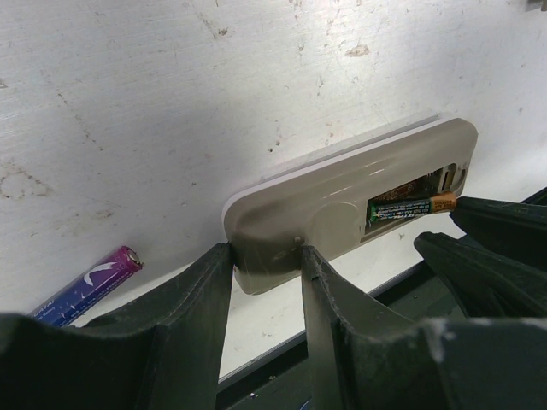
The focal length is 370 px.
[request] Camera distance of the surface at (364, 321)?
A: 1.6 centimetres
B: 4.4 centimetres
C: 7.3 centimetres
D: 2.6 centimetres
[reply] C: 7.3 centimetres
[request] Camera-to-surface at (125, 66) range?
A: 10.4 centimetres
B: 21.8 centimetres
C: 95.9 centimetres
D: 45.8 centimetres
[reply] A: 10.4 centimetres
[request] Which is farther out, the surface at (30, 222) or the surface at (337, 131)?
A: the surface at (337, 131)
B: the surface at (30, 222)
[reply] A: the surface at (337, 131)
